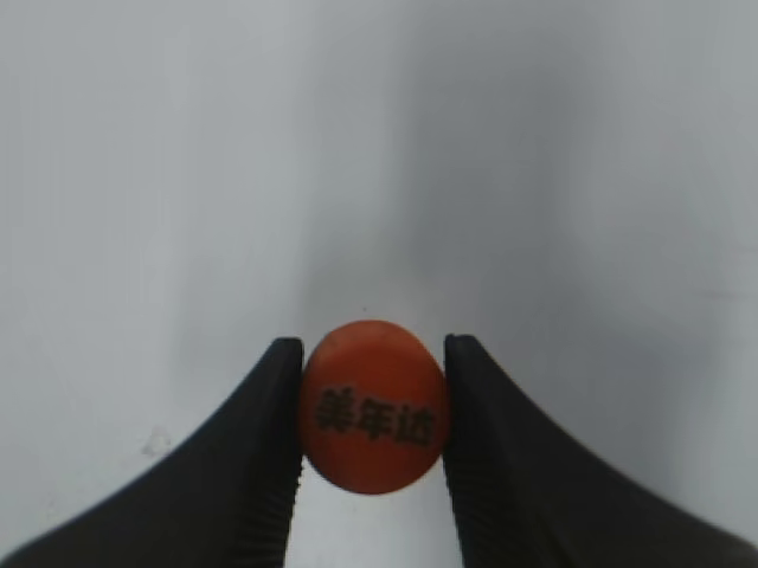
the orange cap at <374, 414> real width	1.0 in.
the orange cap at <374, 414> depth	3.8 in.
